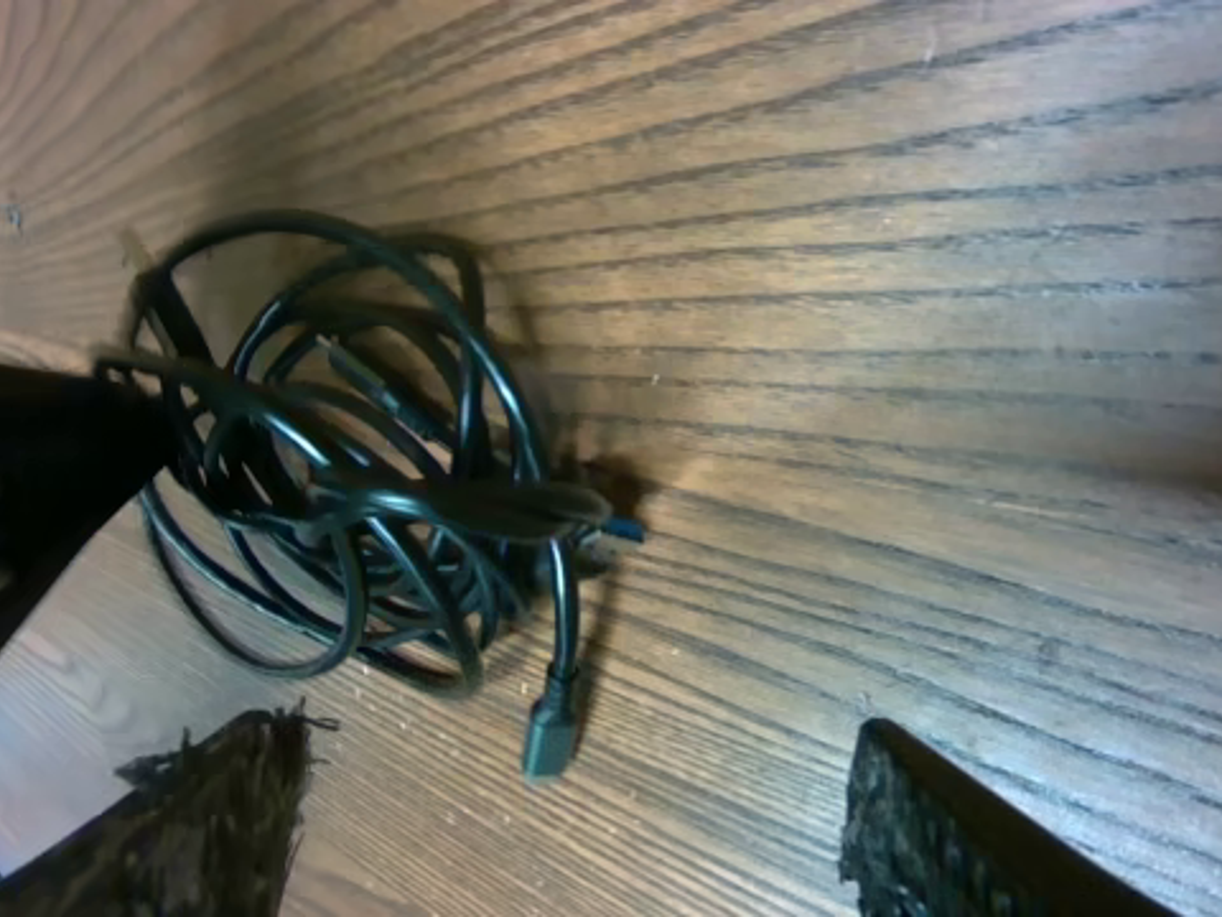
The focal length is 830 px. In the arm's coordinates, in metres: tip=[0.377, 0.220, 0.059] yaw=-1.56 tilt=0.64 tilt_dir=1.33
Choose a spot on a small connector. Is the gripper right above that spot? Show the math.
Small connector: at (553, 717)
Going straight down, the gripper lands at: (806, 569)
Error right in the picture ≈ -0.053 m
Error up in the picture ≈ -0.048 m
Picture right, in the arm's axes = (cos(yaw), sin(yaw)) = (cos(-1.56), sin(-1.56)) = (0.011, -1.000)
Picture up, in the arm's axes = (-sin(yaw), cos(yaw)) = (1.000, 0.011)
Move = error right × picture right + error up × picture up = -0.053 × (0.011, -1.000) + (-0.048) × (1.000, 0.011) = (-0.049, 0.052) m
New position = tip + move = (0.377, 0.220) + (-0.049, 0.052) = (0.328, 0.272) m
Distance to move = √((-0.049)² + 0.052²) = 0.071 m
Lined up (within 0.02 m)? 0.071 ≥ 0.02, so no
